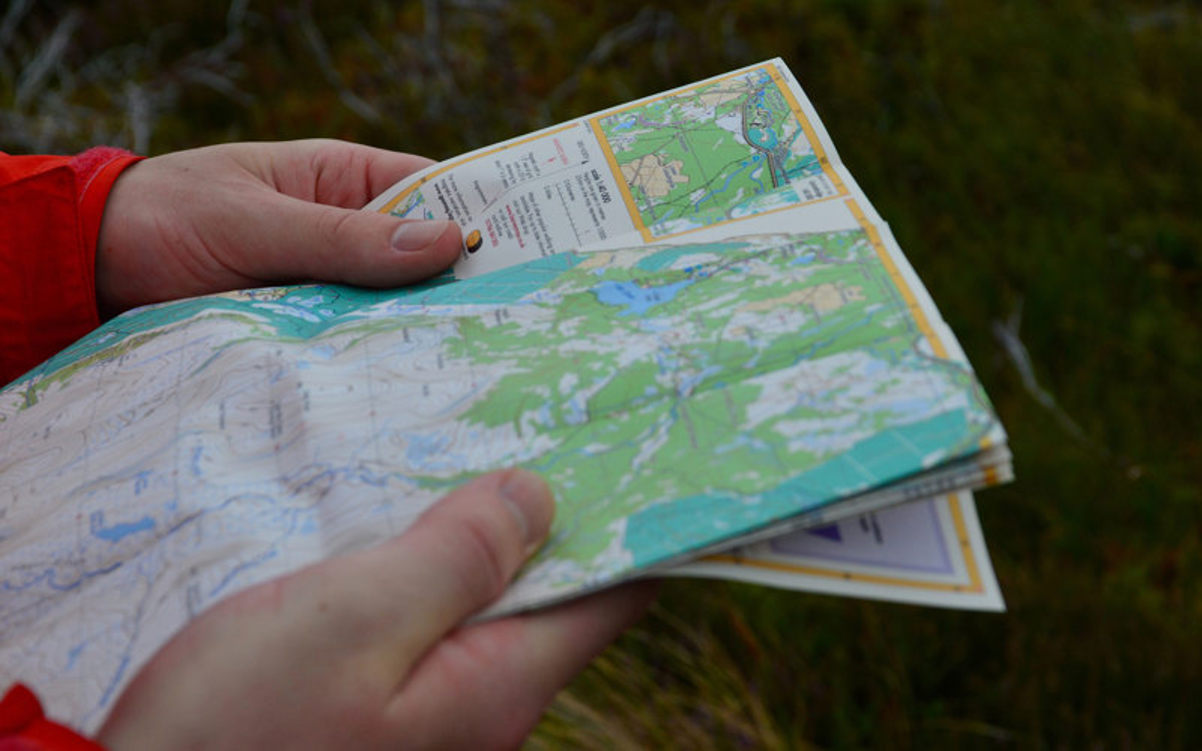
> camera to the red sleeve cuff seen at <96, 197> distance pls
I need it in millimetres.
686
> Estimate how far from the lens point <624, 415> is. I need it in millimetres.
567
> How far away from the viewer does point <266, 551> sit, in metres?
0.531
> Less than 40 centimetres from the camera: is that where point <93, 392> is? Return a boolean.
false
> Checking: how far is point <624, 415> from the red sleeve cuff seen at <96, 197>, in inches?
11.5
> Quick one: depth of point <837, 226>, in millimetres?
620
